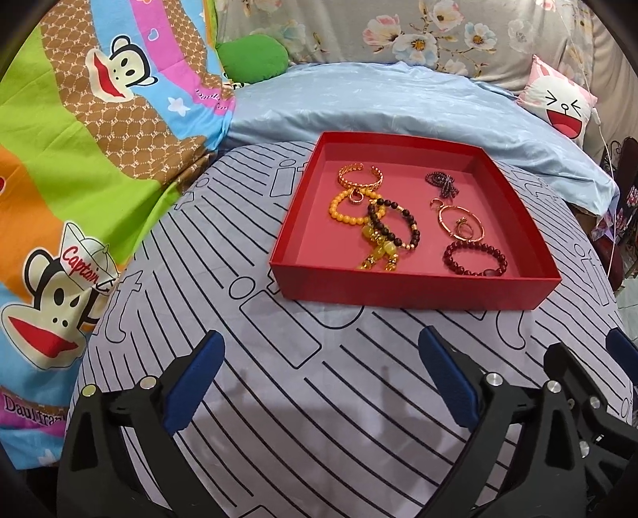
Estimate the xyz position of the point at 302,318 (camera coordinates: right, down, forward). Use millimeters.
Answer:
(-14, 48, 195)

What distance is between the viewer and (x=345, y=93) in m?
0.524

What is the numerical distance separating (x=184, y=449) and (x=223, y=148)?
1.801ft

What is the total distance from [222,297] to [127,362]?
0.125 m

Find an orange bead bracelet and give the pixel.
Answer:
[343, 205]

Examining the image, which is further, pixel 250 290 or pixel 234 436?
pixel 250 290

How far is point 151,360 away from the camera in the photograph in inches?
6.75

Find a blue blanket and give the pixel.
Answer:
[379,104]

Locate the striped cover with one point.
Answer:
(279,399)

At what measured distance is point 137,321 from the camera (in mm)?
197

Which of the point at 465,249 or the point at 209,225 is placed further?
the point at 209,225

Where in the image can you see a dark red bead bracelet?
(475, 259)

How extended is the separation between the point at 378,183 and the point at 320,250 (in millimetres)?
123

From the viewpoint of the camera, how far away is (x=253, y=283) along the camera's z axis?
221 millimetres

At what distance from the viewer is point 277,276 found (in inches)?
6.95

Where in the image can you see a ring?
[461, 225]

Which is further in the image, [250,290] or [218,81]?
[218,81]

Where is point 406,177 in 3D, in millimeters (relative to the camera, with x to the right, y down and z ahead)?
(120, -111, 308)

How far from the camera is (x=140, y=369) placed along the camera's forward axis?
0.165 meters

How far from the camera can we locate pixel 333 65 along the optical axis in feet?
2.848

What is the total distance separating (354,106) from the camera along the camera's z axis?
44.2 cm

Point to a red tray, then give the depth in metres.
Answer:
[415, 285], 0.160 metres

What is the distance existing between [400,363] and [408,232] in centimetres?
13.6
